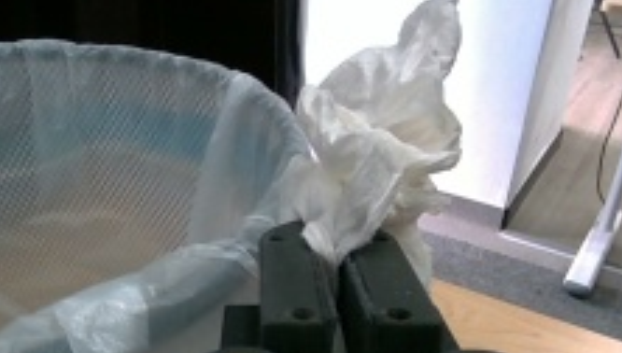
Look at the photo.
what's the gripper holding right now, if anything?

it's holding a crumpled white tissue.

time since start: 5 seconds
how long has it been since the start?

5 seconds

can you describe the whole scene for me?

a dark two-fingered gripper is pinching a crumpled white tissue next to a mesh bin lined with a clear plastic bag. behind it there's a bright white panel, some grey carpet and a patch of wood-look floor. a light metal leg of some kind shows on the right.

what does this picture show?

a gripper holding a crumpled white tissue beside a mesh bin with a clear plastic liner.

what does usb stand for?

universal serial bus

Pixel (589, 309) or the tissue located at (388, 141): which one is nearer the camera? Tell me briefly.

The tissue located at (388, 141) is the nearer one.

